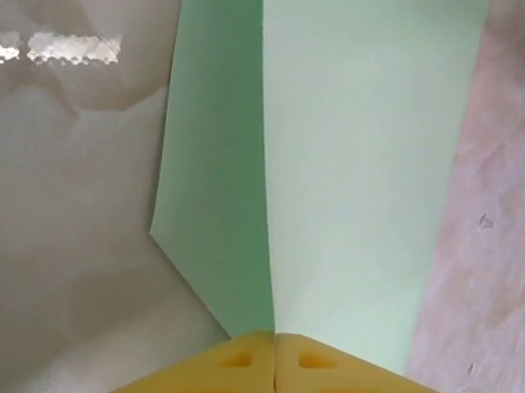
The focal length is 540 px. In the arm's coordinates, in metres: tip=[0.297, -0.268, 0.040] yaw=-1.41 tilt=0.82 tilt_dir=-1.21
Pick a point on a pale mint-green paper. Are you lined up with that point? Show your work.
Pale mint-green paper: pixel (327, 41)
Where the gripper would land, going straight down: (204, 315)
Gap right in the picture ≈ 0.035 m
Gap up in the picture ≈ 0.050 m
Picture right, in the arm's axes = (cos(yaw), sin(yaw)) = (cos(-1.41), sin(-1.41)) = (0.160, -0.987)
Picture up, in the arm's axes = (-sin(yaw), cos(yaw)) = (0.987, 0.160)
Move = gap right * picture right + gap up * picture up = 0.035 * (0.160, -0.987) + 0.050 * (0.987, 0.160) = (0.055, -0.027) m
New position = tip + move = (0.297, -0.268) + (0.055, -0.027) = (0.352, -0.295) m
Distance to move = sqrt(0.055^2 + (-0.027)^2) = 0.061 m
Lined up (within 0.02 m)? 0.061 >= 0.02, so no
